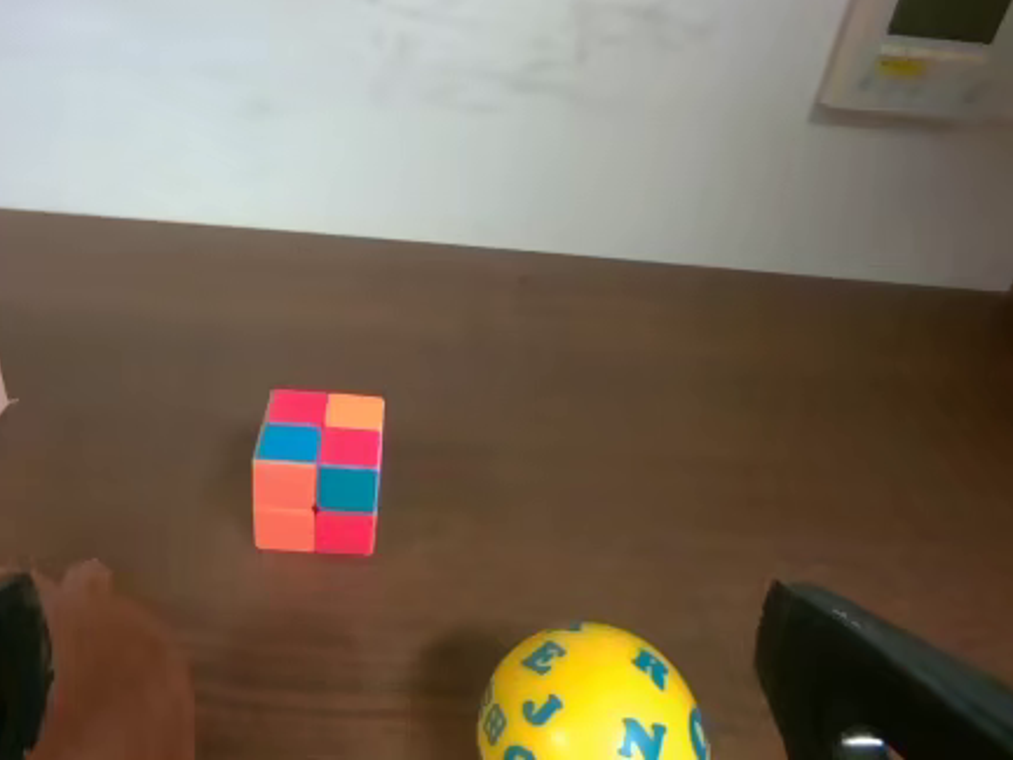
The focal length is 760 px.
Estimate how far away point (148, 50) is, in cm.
55.3
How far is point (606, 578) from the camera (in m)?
0.33
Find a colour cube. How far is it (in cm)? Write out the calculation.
Position in the image: (317, 456)
Edges: (312, 550), (321, 393)
Span in pixels = sqrt((321 - 312)^2 + (550 - 393)^2) = 157 px
True span ≈ 6.7 cm
Distance = focal length * true span / span in pixels = 760 * 6.7 / 157 = 32.4 cm
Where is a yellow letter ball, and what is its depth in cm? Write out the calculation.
Position in the image: (589, 700)
Edges: (486, 690), (688, 690)
Span in pixels = 688 - 486 = 202 px
True span ≈ 5.8 cm
Distance = focal length * true span / span in pixels = 760 * 5.8 / 202 = 21.8 cm
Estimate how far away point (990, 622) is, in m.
0.33
